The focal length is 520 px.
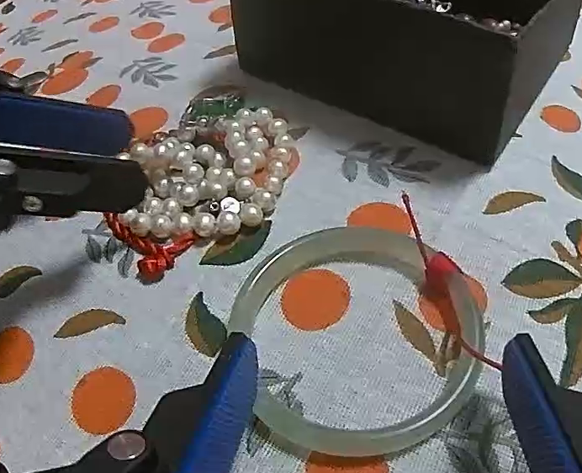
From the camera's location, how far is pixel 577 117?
20.2cm

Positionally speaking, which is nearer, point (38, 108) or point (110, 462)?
point (110, 462)

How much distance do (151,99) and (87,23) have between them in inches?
5.02

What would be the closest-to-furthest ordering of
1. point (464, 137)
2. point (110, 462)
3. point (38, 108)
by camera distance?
point (110, 462) < point (38, 108) < point (464, 137)

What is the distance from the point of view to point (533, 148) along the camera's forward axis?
7.52 inches

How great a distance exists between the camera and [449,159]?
0.624 ft

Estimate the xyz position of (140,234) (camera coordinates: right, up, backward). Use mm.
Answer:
(-54, 0, -178)

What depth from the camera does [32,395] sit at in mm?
143

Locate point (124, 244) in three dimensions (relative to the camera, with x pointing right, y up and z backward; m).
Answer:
(-0.060, -0.003, -0.179)

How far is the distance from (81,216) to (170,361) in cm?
7.6

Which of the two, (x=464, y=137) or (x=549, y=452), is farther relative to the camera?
(x=464, y=137)

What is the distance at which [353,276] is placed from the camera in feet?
0.53

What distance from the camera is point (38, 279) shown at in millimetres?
172

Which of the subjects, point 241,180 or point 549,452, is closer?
point 549,452

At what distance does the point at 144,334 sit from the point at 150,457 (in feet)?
0.27

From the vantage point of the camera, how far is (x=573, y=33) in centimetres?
22.9

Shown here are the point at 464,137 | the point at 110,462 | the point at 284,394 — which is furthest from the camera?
the point at 464,137

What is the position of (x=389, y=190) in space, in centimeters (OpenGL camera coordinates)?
(3.5, 1.6, -18.3)

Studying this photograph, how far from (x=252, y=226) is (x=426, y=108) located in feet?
0.26

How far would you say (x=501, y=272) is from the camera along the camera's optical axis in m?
0.15

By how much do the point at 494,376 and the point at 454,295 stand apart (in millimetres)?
27

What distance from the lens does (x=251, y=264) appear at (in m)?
0.17

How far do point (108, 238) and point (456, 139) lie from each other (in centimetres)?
13.4
